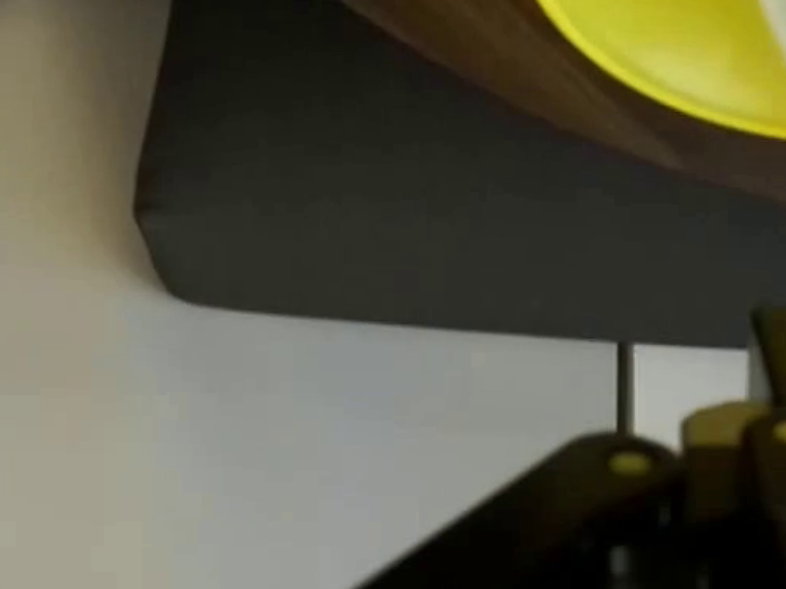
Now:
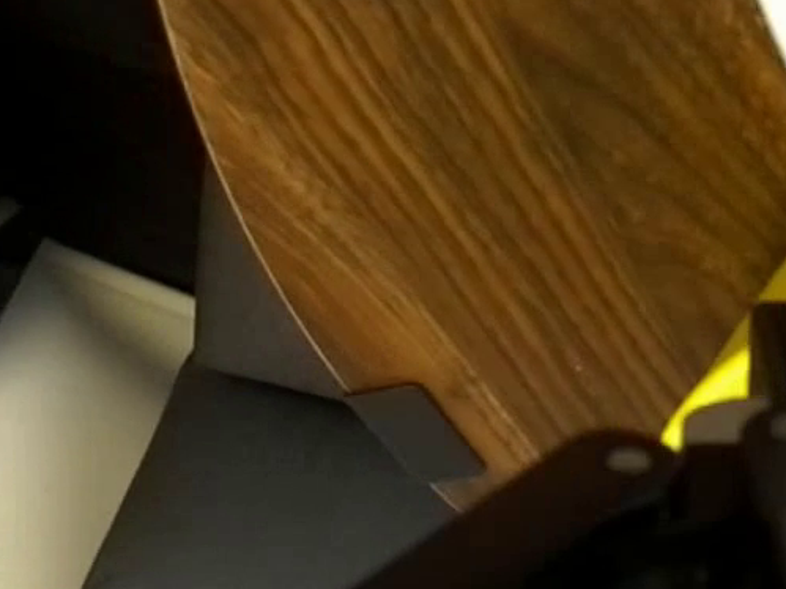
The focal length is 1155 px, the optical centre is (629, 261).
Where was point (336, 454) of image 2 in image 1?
[352, 21]
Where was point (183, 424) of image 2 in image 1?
[193, 9]
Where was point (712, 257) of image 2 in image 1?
out of view
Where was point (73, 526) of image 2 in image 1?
[120, 125]
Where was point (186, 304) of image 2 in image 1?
out of view
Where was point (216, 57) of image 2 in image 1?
out of view
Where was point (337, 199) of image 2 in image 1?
out of view
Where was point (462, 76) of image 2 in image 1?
out of view
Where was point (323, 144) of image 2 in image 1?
out of view
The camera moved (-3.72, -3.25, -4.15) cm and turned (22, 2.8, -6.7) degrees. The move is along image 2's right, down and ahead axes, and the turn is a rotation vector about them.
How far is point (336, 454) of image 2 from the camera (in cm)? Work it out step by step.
Match in image 1: (352, 21)
Lens distortion: small
Corrected for the turn = (352, 21) rotated by (-22, -2.8, 6.7) degrees = (298, 435)
Shift in x = 298 − 336 = -38 px
Pixels from centre = 298 − 629 = -331 px
Depth = (focal length × move right − pixels from centre × move ahead) ÷ shift = (1155 × (-3.72) − (-331) × (-4.15)) ÷ (-38) = (-4296.6 − 1373.65) ÷ (-38) = -5670.25 ÷ (-38) = 149.2 cm
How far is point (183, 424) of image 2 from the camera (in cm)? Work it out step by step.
Match in image 1: (193, 9)
Lens distortion: small
Corrected for the turn = (193, 9) rotated by (-22, -2.8, 6.7) degrees = (142, 404)
Shift in x = 142 − 183 = -41 px
Pixels from centre = 142 − 629 = -487 px
Depth = (focal length × move right − pixels from centre × move ahead) ÷ shift = (1155 × (-3.72) − (-487) × (-4.15)) ÷ (-41) = (-4296.6 − 2021.05) ÷ (-41) = -6317.65 ÷ (-41) = 154.1 cm
